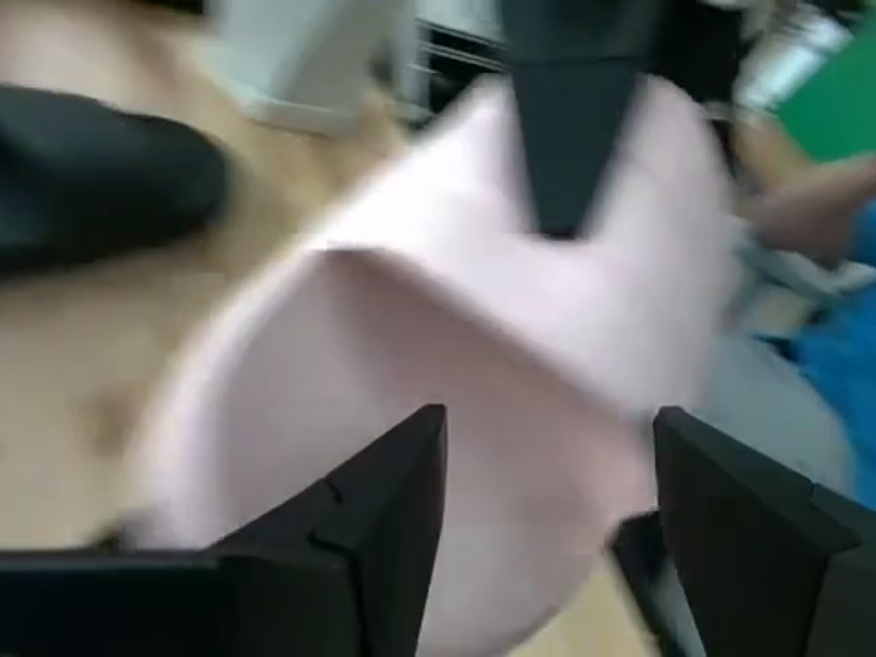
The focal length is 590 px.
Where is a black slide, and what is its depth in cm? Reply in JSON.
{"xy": [66, 181], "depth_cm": 28.8}
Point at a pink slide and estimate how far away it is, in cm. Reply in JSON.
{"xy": [531, 322], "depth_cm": 10.6}
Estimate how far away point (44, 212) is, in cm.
29.3
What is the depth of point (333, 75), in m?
0.463
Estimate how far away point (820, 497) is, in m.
0.070
